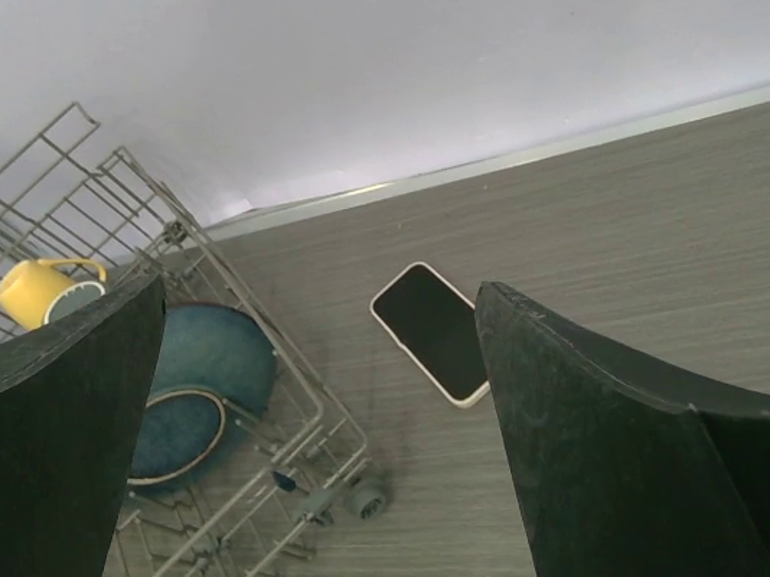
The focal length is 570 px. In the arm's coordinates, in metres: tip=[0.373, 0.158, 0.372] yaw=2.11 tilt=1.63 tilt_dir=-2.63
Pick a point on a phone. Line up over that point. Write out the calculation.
Phone: at (427, 316)
Where the gripper would land: below the image
Error right in the image ≈ -0.067 m
Error up in the image ≈ 0.224 m
Image right, in the arm's axes = (cos(yaw), sin(yaw)) = (cos(2.11), sin(2.11)) = (-0.513, 0.858)
Image up, in the arm's axes = (-sin(yaw), cos(yaw)) = (-0.858, -0.513)
Move = error right × image right + error up × image up = -0.067 × (-0.513, 0.858) + 0.224 × (-0.858, -0.513) = (-0.158, -0.172) m
Target = tip + move = (0.373, 0.158) + (-0.158, -0.172) = (0.215, -0.014) m
Length of the move = √((-0.158)² + (-0.172)²) = 0.234 m
Lined up already (within 0.02 m)? 0.234 ≥ 0.02, so no
